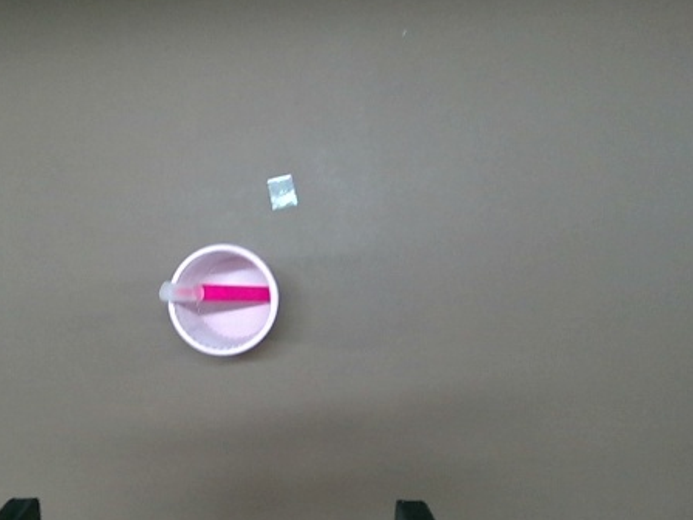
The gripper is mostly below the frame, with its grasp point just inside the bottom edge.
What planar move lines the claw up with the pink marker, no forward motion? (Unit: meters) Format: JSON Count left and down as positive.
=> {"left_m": 0.060, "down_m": -0.030}
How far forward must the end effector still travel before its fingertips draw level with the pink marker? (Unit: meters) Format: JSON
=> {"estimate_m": 0.324}
